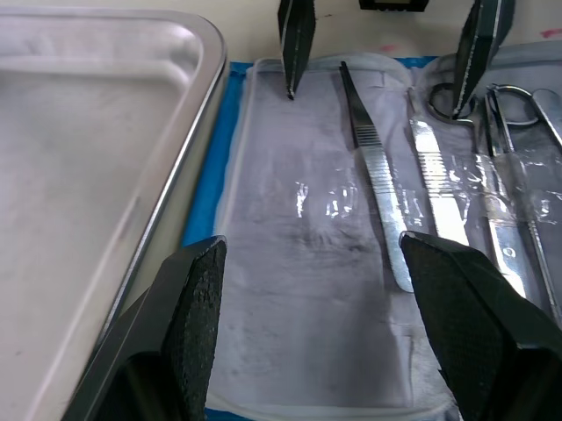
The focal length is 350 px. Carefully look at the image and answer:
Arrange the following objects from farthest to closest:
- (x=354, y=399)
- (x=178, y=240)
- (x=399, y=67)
(x=399, y=67) → (x=178, y=240) → (x=354, y=399)

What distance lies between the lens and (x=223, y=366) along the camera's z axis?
0.101 meters

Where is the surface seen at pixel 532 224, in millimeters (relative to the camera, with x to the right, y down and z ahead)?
(83, 5, 116)

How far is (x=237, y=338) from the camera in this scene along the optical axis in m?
0.105

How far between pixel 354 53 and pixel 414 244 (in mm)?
133

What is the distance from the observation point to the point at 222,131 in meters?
0.164

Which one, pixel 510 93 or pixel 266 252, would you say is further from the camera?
pixel 510 93

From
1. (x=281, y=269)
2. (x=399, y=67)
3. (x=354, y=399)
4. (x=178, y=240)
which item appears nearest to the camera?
(x=354, y=399)

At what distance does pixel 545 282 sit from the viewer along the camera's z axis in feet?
0.343

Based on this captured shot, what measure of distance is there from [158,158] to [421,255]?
103 millimetres

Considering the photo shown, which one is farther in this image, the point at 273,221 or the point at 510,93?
the point at 510,93

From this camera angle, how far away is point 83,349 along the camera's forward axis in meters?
0.098

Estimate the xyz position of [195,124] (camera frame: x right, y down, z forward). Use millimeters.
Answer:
(-37, -35, 146)

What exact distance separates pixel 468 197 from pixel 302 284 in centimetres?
6.9

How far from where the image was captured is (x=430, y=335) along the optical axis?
82 millimetres

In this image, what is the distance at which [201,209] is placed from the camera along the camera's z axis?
141 millimetres

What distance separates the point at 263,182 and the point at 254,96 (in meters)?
0.056

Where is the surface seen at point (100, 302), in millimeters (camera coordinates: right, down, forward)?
(-56, 28, 105)

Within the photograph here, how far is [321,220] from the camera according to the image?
0.415 ft

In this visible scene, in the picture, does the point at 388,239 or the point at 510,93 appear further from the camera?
the point at 510,93

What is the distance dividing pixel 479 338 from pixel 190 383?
0.174 ft

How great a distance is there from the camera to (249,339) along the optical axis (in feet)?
0.343

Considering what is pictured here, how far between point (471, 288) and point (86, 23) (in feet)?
0.694
